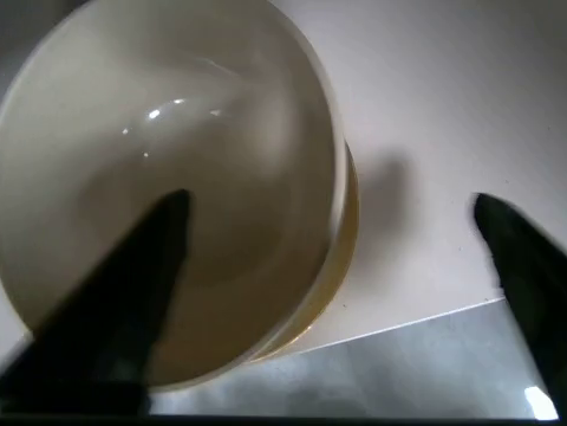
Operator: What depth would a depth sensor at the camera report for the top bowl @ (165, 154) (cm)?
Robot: roughly 17.2cm
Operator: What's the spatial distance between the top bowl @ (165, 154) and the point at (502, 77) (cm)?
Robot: roughly 14.4cm
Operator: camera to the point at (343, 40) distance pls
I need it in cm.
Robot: roughly 17.1cm
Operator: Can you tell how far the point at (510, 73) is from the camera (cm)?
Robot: roughly 14.8cm
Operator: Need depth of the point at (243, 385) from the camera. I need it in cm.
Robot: roughly 16.8cm
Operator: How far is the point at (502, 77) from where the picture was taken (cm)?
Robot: roughly 14.9cm
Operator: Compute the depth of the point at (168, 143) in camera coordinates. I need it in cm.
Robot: roughly 17.1cm
